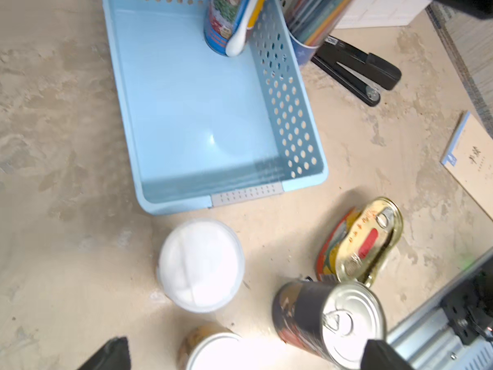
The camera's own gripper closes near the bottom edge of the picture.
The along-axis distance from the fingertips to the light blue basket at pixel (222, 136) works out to 30.5 centimeters.
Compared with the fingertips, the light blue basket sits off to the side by 4.1 centimeters to the left.
